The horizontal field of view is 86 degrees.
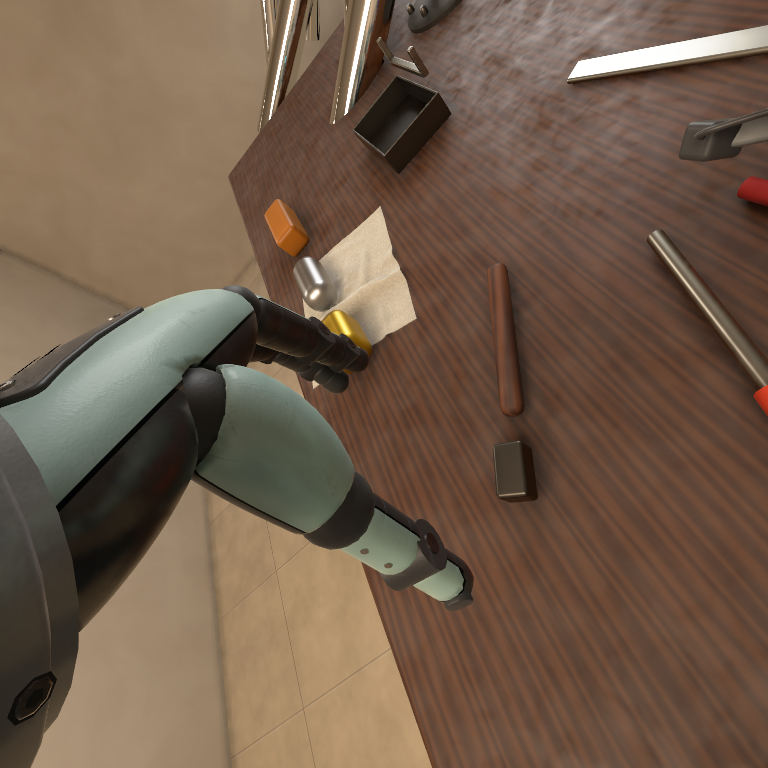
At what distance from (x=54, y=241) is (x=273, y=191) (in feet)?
7.20

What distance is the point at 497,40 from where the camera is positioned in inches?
27.61

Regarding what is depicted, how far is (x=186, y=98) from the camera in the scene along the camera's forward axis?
2.25 metres

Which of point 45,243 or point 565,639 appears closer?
point 565,639

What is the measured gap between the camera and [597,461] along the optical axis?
36.8 centimetres

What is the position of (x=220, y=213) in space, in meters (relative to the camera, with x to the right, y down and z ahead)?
(-1.075, -1.121, 2.701)

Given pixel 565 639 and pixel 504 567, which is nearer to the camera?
pixel 565 639

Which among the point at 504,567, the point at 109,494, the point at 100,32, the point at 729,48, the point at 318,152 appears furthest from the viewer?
the point at 100,32

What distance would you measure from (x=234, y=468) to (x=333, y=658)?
5.207 feet

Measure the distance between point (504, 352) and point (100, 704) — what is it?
68.81 inches

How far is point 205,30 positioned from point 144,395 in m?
2.87

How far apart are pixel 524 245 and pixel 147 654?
187.8cm

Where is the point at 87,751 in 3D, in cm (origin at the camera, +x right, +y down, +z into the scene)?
(-89.5, 110.9, 124.0)

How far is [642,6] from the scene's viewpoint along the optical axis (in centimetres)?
52.7

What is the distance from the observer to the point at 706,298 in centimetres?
34.5

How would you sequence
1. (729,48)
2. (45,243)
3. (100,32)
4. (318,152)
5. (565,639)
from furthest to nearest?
(45,243), (100,32), (318,152), (729,48), (565,639)

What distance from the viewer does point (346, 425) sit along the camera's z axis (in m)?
0.59

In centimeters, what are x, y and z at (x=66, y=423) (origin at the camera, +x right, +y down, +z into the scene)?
(-4.1, 0.5, 5.4)

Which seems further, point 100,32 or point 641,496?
point 100,32

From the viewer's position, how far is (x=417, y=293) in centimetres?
59.8

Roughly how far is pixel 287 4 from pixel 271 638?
7.070ft

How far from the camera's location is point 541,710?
12.94 inches

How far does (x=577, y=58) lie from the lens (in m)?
0.57
